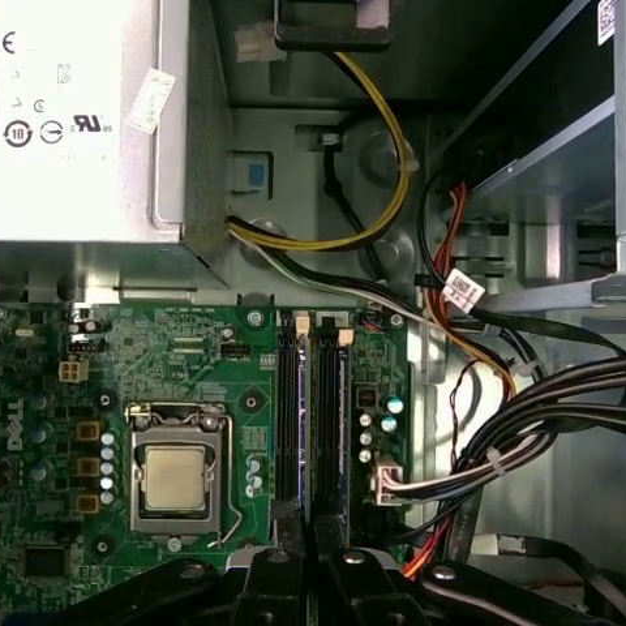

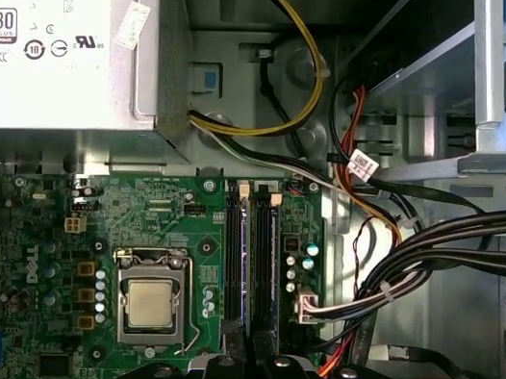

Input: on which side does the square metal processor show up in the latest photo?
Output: left
